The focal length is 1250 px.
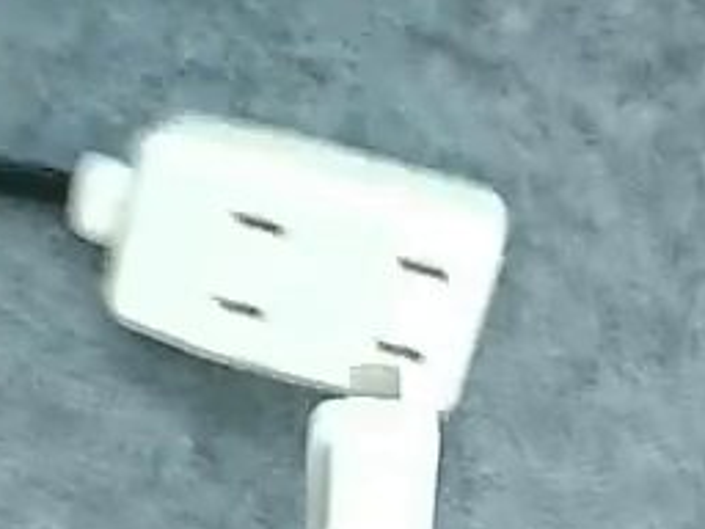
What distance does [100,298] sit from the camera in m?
0.20

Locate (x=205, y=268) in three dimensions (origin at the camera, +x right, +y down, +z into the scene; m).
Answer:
(-0.019, 0.001, 0.170)

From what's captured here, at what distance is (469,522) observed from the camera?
211 mm

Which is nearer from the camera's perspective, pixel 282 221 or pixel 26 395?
pixel 282 221

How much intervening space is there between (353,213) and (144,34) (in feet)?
0.17

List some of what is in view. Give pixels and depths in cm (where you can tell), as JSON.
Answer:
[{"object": "white outlet block", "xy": [304, 268], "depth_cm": 16.8}, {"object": "small white two-prong plug", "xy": [370, 502]}]

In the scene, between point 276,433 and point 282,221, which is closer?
point 282,221

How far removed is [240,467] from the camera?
210 mm

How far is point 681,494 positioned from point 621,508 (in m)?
0.01

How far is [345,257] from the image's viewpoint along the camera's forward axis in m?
0.17

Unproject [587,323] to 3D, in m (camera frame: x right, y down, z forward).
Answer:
(0.037, 0.009, 0.197)

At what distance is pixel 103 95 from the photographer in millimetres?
197

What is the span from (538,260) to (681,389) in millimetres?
32

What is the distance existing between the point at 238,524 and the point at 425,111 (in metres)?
0.08

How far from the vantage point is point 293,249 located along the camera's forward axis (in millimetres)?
167

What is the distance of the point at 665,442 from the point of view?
19.9 centimetres

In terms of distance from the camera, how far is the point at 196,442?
0.684ft
